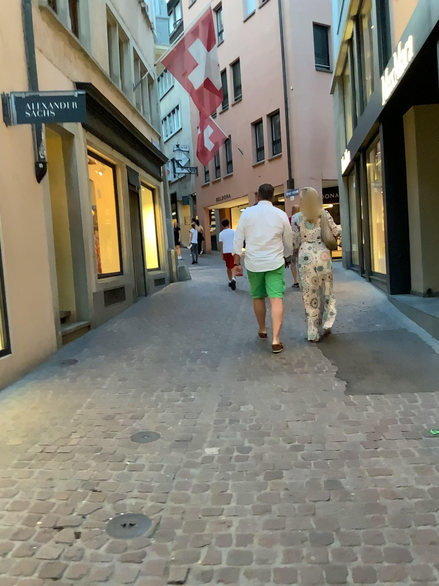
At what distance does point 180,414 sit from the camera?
3.58 metres

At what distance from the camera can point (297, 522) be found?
7.09 ft

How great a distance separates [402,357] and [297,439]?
74.8 inches

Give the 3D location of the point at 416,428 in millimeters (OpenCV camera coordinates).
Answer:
(1208, 864, 2969)

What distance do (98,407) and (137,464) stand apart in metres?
1.10

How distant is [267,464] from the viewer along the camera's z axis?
271 centimetres

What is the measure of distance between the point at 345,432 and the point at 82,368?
294 cm

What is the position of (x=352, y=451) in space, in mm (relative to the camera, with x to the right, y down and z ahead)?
(760, 934, 2764)

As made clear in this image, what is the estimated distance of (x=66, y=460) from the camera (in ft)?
9.61

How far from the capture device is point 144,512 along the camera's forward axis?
2346 mm

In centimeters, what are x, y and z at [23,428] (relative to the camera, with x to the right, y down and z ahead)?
(-141, 102, 349)

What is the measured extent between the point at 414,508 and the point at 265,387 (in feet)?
6.43

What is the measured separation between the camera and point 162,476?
2.69 metres

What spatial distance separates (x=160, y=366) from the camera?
16.1 feet

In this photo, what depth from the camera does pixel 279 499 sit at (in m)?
2.36

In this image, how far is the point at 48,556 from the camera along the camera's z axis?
205cm
